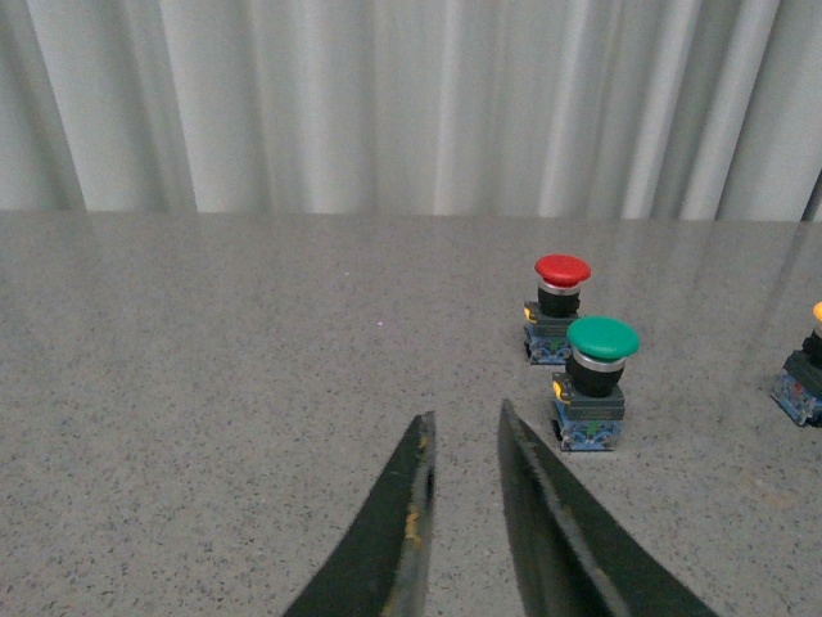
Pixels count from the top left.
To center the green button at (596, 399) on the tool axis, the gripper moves 4 inches to the right and 5 inches down.
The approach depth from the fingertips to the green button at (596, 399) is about 6 inches.
